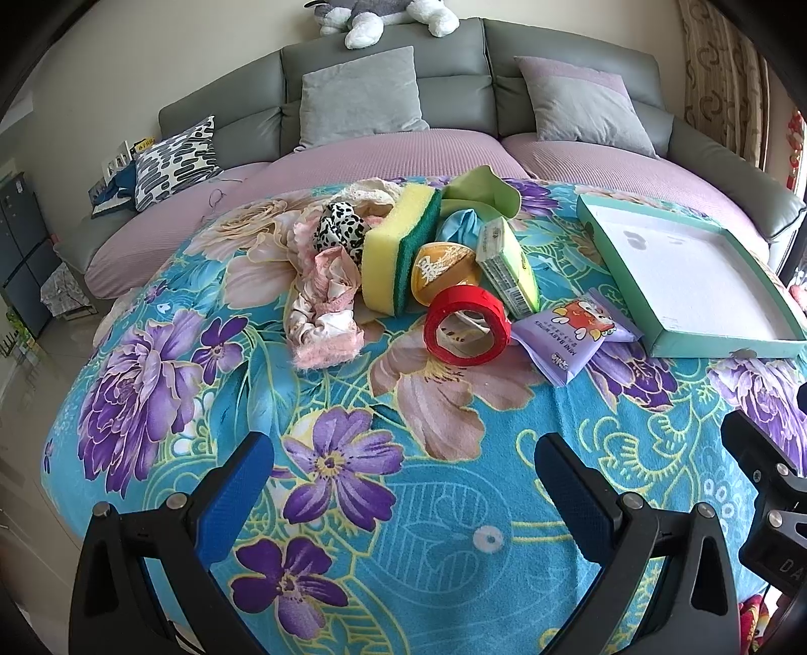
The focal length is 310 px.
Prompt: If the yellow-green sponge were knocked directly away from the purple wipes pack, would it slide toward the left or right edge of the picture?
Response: left

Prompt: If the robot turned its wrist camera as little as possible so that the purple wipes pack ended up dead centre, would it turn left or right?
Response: right

